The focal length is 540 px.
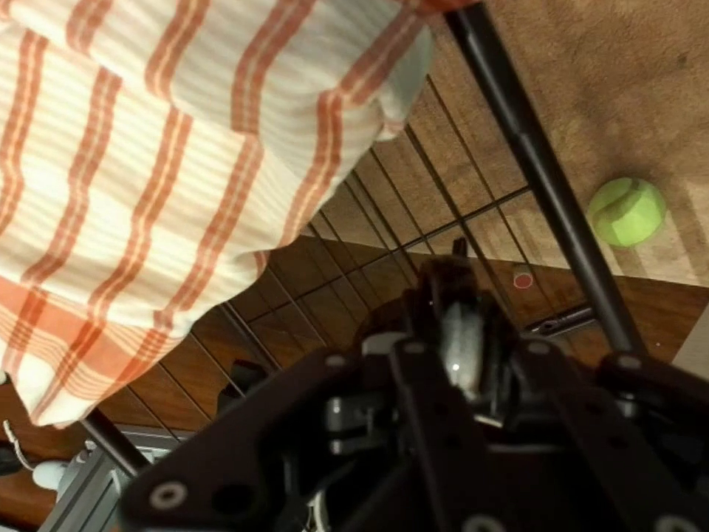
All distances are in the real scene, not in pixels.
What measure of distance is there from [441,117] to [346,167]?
1.145ft

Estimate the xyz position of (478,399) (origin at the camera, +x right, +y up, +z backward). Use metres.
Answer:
(0.032, -0.035, -0.141)

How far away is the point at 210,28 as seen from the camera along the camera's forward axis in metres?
0.162

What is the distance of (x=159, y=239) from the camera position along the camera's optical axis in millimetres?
234

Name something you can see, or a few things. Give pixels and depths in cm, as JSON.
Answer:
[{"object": "tennis ball", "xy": [627, 213], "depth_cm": 49.4}]

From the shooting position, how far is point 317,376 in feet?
0.374

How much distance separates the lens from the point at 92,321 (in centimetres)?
26.8

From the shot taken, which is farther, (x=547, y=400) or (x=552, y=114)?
(x=552, y=114)

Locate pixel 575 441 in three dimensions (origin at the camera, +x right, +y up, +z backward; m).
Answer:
(0.036, -0.029, -0.089)

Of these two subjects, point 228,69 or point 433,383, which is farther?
point 228,69

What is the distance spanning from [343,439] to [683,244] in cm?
54.5

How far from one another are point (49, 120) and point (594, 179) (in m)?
0.471

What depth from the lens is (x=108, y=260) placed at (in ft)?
0.802

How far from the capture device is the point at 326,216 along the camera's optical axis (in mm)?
582

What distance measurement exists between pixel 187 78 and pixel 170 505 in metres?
0.130

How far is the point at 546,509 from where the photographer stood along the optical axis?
83 mm

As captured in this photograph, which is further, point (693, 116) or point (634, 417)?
point (693, 116)

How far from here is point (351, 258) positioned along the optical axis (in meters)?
0.603
